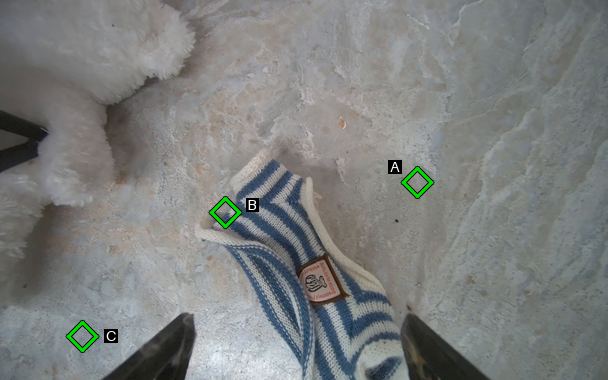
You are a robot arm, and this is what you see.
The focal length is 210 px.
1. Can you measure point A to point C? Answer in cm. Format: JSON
{"value_cm": 32.4}
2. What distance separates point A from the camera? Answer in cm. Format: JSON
{"value_cm": 19.0}
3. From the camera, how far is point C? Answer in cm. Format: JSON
{"value_cm": 18.9}
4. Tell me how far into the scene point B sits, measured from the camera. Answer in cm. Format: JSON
{"value_cm": 19.9}
